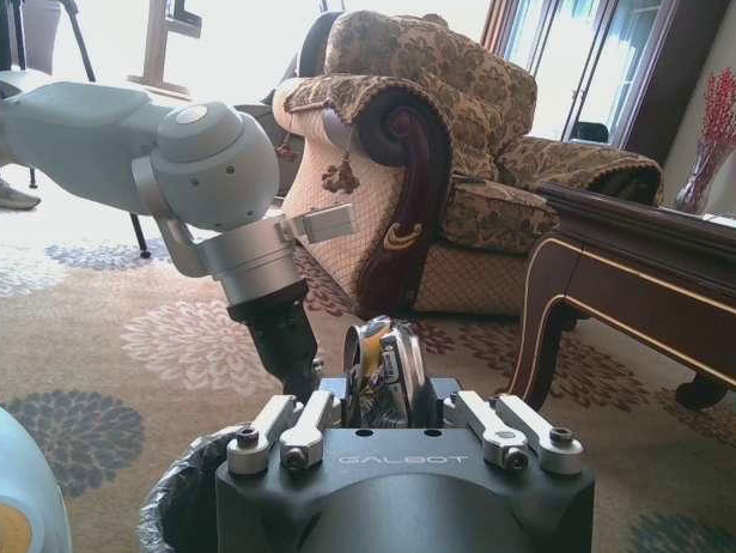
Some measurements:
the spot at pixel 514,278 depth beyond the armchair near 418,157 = 0.31 m.
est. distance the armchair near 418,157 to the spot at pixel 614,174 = 0.74 m.
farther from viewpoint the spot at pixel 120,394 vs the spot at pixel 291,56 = The spot at pixel 291,56.
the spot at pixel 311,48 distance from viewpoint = 1.94 m.
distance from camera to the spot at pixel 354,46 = 1.66 m.
